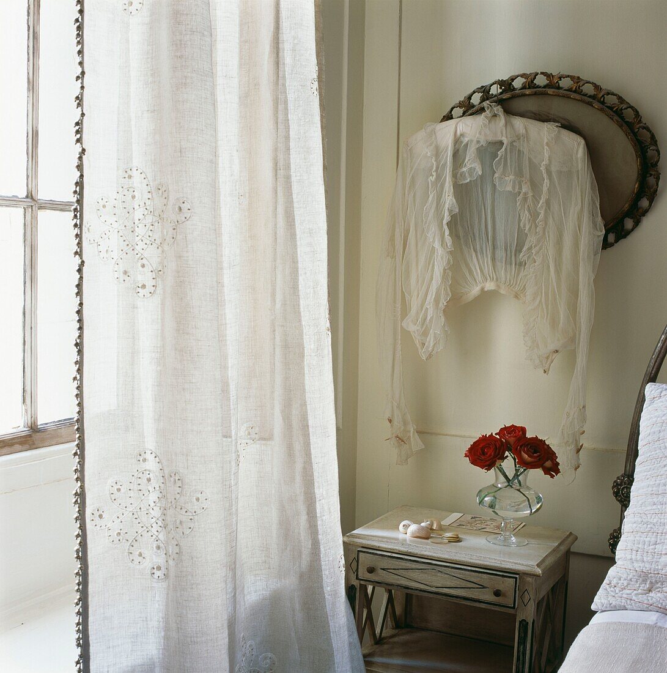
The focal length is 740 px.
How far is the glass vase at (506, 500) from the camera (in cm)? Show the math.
Endpoints: (503, 463), (503, 546)
True span ≈ 22.6 cm
Apparent span = 546 - 463 = 83 px
Depth = focal length · true span / apparent span = 740 · 22.6 / 83 = 201.5 cm
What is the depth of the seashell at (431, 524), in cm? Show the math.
Endpoints: (421, 524), (442, 525)
True span ≈ 5.9 cm
Apparent span = √((442 - 421)² + (525 - 524)²) = 21 px
Depth = focal length · true span / apparent span = 740 · 5.9 / 21 = 207.9 cm
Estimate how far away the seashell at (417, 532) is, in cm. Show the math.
Endpoints: (407, 530), (431, 533)
True span ≈ 6.7 cm
Apparent span = √((431 - 407)² + (533 - 530)²) = 24 px
Depth = focal length · true span / apparent span = 740 · 6.7 / 24 = 206.6 cm
